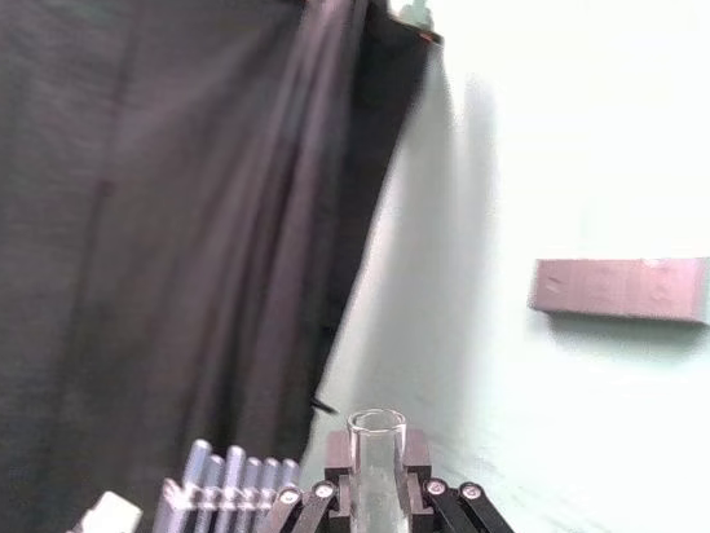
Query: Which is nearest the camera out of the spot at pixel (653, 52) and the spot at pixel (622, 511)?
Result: The spot at pixel (622, 511)
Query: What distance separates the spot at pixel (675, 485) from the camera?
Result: ~0.669 metres
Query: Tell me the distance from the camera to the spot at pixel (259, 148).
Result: ~1.243 metres
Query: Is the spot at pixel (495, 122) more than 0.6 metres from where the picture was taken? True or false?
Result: True
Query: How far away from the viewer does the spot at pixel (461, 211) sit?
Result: ~1.307 metres
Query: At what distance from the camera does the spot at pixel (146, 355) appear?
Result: ~1.157 metres
